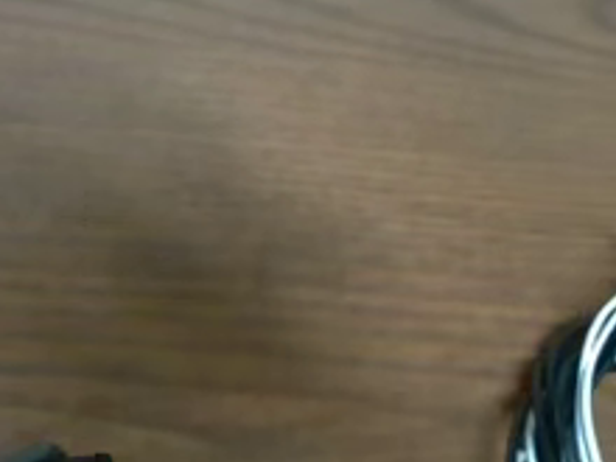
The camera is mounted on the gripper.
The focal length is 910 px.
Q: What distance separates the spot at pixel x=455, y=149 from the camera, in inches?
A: 17.2
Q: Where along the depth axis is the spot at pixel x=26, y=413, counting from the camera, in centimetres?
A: 34.7
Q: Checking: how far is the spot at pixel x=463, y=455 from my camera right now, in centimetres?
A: 35.7
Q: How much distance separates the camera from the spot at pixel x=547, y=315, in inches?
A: 15.6
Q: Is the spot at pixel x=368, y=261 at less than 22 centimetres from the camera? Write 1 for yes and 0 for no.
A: 0
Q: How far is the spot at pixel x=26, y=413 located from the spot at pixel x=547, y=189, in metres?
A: 0.240
